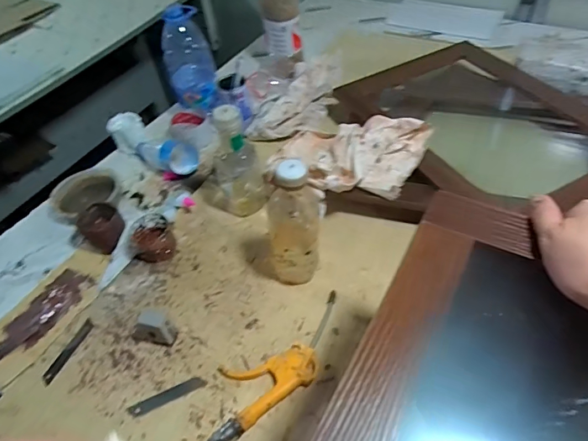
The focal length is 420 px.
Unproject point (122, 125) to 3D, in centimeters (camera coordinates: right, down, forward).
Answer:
(-35.9, -19.9, 88.2)

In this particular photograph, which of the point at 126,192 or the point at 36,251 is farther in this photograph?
the point at 126,192

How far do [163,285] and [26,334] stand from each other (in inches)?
8.39

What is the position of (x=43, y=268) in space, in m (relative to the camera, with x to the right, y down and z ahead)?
(-0.436, 0.084, 0.735)

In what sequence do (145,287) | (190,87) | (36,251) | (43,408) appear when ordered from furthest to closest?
(190,87) → (36,251) → (145,287) → (43,408)

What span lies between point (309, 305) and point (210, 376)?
16.9cm

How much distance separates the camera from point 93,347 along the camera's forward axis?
0.605 meters

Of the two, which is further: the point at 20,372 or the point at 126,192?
the point at 126,192

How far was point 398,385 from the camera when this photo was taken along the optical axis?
28.0cm

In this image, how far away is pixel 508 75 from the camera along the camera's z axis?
86.3cm

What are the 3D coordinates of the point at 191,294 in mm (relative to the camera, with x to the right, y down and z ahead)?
(-158, 115, 651)

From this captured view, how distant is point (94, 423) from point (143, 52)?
5.774 feet

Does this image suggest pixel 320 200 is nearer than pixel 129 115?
Yes

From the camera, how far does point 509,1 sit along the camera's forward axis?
1.173 m

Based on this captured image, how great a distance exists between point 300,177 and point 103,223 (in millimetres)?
394

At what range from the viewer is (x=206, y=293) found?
2.134 ft

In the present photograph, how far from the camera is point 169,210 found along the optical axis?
0.766 meters

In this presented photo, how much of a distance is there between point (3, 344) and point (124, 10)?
1195mm

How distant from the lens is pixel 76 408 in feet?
1.789

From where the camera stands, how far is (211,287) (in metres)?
0.659

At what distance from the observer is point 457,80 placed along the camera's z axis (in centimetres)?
89.0

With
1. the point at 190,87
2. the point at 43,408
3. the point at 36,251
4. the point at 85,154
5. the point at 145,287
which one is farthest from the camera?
the point at 85,154

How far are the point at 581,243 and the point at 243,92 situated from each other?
2.329ft
